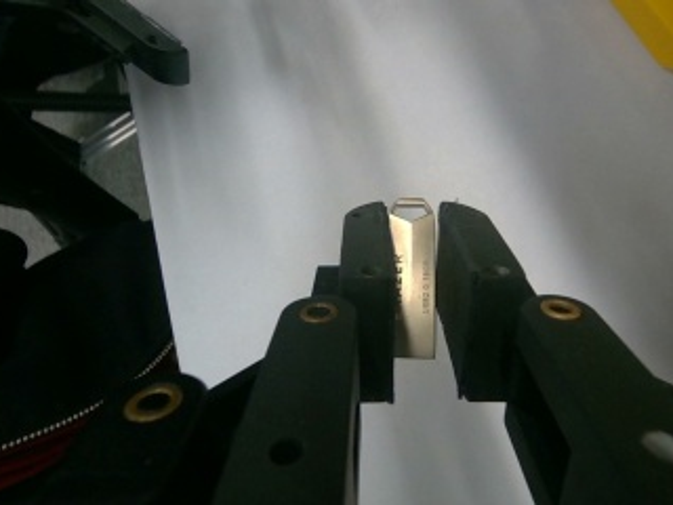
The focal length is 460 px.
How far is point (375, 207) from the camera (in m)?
0.10
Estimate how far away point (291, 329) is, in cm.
7.1
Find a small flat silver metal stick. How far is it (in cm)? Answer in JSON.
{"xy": [417, 289], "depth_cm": 9.7}
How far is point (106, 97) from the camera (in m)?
1.22
